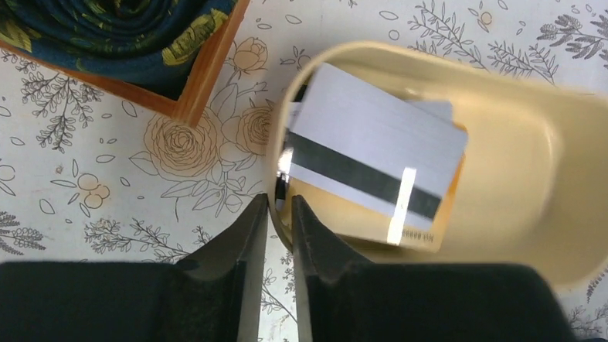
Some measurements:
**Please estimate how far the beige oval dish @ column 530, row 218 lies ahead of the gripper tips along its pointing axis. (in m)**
I'd say 0.022 m.

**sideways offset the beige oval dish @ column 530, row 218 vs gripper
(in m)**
Roughly 0.154 m to the right for the beige oval dish @ column 530, row 218.

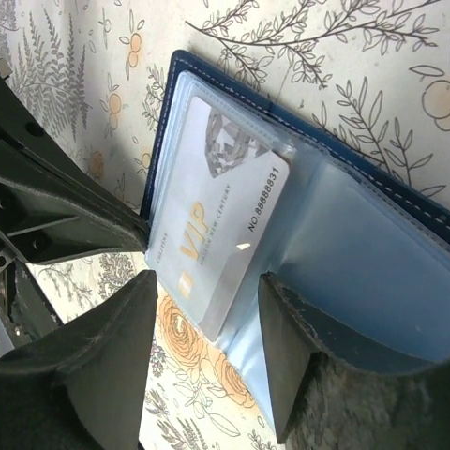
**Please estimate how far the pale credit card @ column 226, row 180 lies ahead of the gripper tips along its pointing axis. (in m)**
I'd say 0.026 m.

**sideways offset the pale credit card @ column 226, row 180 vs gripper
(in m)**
Roughly 0.007 m to the right for the pale credit card @ column 226, row 180.

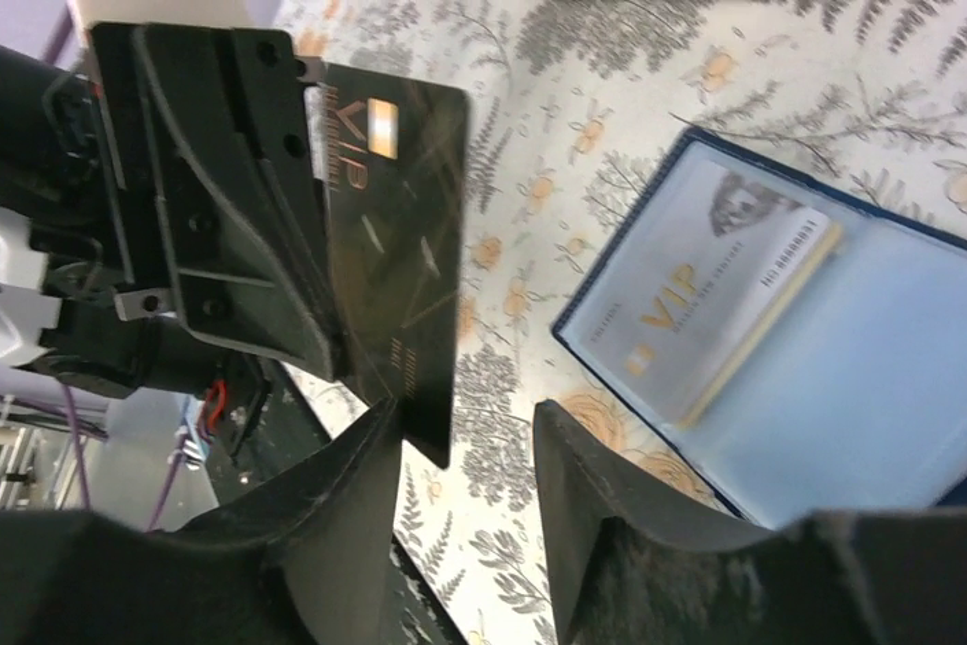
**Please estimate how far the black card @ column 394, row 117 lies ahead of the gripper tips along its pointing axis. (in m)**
I'd say 0.029 m.

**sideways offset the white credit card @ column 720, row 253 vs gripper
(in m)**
Roughly 0.089 m to the right for the white credit card @ column 720, row 253.

